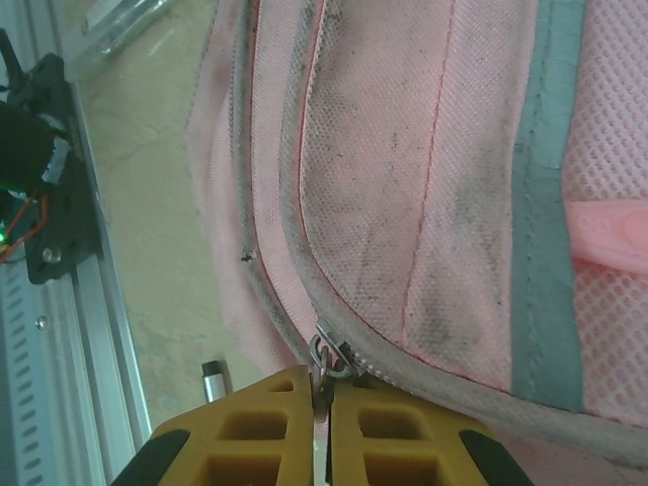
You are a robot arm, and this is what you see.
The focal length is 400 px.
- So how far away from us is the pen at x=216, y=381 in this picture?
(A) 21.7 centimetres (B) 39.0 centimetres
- (A) 21.7 centimetres
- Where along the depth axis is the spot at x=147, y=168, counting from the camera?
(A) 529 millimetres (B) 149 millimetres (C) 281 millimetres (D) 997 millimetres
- (C) 281 millimetres
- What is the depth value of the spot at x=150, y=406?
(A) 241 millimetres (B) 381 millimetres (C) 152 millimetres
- (A) 241 millimetres
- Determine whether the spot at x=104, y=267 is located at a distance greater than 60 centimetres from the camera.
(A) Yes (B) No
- (B) No
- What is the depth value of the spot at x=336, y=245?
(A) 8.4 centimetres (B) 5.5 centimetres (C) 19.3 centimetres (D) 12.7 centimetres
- (A) 8.4 centimetres
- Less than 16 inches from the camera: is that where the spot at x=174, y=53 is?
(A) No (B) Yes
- (B) Yes
